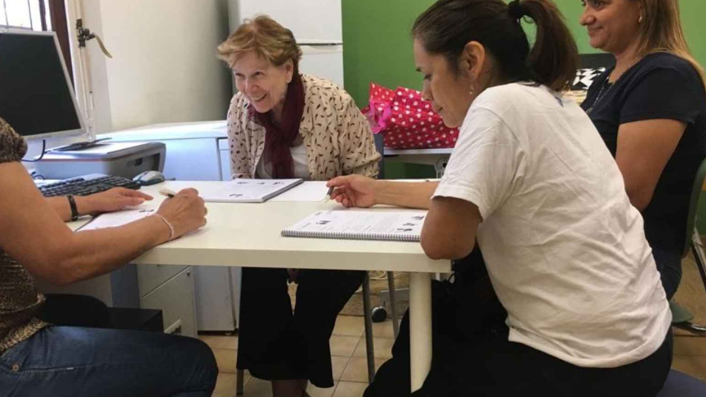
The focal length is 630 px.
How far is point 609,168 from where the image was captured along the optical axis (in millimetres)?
977

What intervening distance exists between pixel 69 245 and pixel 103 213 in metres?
0.37

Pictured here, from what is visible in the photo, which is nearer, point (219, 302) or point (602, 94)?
point (602, 94)

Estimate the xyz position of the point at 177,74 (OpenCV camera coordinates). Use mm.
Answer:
(-840, -593, 3009)

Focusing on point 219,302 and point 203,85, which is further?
point 203,85

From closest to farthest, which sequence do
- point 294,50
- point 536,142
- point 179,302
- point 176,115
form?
point 536,142 → point 294,50 → point 179,302 → point 176,115

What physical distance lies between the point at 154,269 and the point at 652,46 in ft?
5.22

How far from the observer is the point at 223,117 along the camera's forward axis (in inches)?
139

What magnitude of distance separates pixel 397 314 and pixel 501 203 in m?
1.55

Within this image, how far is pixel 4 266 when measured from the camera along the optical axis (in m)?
1.01

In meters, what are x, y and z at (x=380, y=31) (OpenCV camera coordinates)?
(0.16, -0.98, 3.72)

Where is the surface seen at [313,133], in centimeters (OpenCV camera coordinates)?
(-12, -19, 187)

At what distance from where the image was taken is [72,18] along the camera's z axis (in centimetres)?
235

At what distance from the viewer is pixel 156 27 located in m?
2.82

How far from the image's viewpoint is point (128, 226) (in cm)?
107

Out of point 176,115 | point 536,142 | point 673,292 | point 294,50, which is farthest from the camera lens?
point 176,115

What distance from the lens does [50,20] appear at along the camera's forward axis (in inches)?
90.5

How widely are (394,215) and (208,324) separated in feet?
4.96

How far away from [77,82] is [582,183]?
2.04 metres

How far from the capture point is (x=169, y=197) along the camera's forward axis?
1269mm

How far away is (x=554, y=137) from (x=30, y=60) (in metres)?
1.45

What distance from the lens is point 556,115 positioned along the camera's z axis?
0.93 metres

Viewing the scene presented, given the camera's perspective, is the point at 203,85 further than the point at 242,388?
Yes
